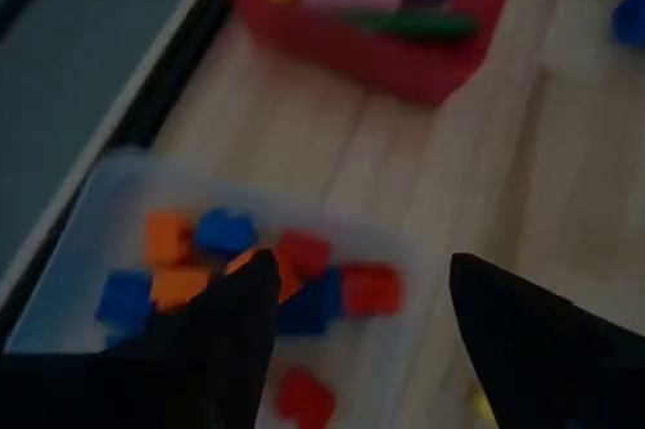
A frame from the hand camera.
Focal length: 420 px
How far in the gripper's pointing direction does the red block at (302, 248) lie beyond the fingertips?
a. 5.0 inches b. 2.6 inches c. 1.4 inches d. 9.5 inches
a. 5.0 inches
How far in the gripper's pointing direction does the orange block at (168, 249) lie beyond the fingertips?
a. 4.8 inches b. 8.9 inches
a. 4.8 inches
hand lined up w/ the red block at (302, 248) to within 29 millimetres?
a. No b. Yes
a. No
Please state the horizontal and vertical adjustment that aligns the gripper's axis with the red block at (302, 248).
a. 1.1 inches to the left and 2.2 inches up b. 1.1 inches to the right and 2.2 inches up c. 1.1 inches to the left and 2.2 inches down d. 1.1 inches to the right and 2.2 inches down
c. 1.1 inches to the left and 2.2 inches down
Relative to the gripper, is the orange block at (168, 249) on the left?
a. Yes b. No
a. Yes
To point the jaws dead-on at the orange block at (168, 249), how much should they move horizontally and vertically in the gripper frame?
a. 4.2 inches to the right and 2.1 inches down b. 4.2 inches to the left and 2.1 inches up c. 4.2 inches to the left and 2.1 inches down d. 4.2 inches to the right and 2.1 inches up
c. 4.2 inches to the left and 2.1 inches down
